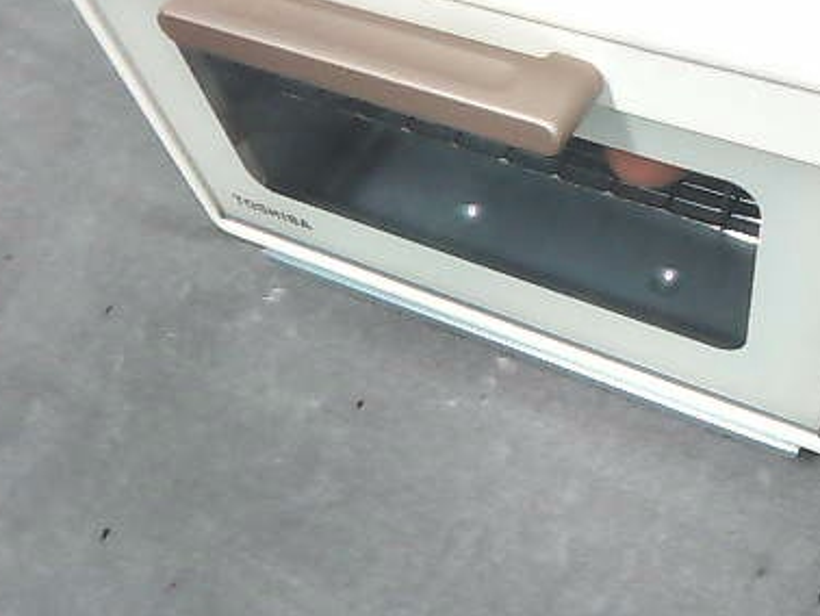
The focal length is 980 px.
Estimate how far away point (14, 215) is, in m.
0.528
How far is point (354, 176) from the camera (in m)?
0.482
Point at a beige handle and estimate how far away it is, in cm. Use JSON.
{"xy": [515, 98], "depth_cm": 25.7}
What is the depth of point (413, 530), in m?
0.413
